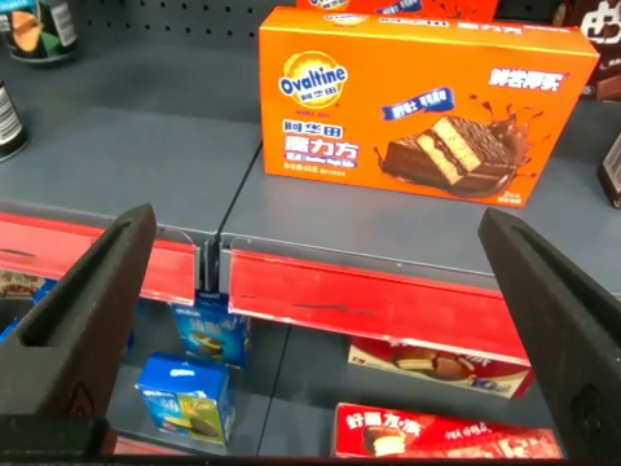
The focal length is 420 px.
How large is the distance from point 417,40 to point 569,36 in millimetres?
81

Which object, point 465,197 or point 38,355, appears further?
point 465,197

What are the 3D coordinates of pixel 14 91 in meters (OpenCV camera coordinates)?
(-0.283, -0.136, 0.388)

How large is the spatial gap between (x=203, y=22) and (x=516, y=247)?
477 millimetres

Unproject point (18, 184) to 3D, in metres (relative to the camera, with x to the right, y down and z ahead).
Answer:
(-0.204, -0.034, 0.284)

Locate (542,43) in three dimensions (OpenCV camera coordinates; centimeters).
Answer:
(11.8, -9.6, 21.8)

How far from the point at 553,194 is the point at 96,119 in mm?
357

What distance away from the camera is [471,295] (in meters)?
0.234

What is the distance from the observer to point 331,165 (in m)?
0.281

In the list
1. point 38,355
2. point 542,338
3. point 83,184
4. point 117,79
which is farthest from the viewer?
point 117,79

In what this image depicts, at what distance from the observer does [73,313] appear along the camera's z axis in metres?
0.080

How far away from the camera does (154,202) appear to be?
0.895 feet

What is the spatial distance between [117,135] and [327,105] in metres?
0.183

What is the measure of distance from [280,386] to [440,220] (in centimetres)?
41.4

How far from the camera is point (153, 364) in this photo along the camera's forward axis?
0.478 metres

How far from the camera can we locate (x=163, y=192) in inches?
11.06

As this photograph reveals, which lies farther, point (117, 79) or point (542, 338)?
point (117, 79)

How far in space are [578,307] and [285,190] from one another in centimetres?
21.2

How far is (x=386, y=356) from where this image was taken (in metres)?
0.606

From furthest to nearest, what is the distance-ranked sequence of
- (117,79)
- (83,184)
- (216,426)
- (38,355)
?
1. (216,426)
2. (117,79)
3. (83,184)
4. (38,355)

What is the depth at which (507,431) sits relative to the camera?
47.0 cm

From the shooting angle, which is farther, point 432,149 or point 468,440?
point 468,440

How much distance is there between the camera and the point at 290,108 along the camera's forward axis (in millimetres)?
260
